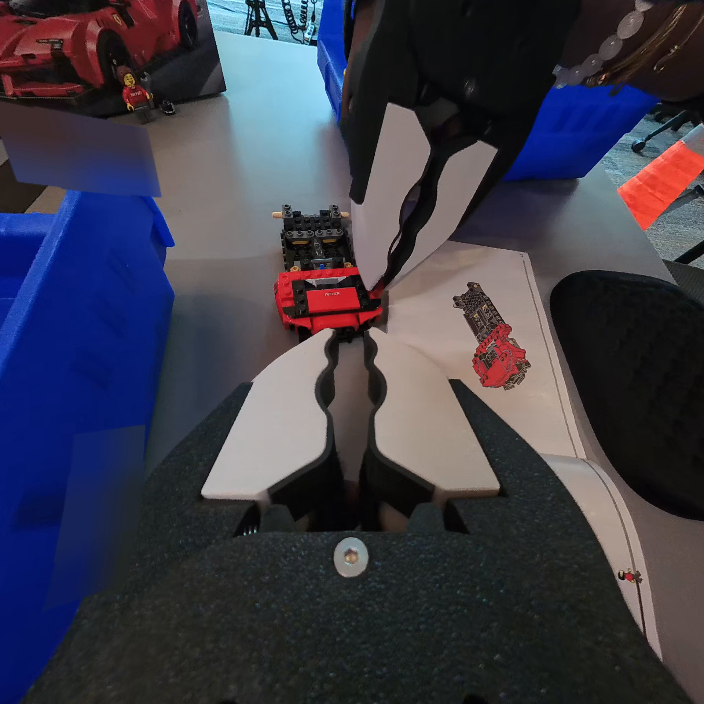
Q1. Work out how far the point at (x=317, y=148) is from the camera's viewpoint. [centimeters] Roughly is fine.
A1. 32

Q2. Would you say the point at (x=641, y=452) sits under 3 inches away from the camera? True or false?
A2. false

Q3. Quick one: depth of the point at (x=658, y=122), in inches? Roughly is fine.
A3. 90

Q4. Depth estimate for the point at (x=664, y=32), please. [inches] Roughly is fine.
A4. 7

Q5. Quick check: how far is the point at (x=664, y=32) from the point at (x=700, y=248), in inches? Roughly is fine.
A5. 37

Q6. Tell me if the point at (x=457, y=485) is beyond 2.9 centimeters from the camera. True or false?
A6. true

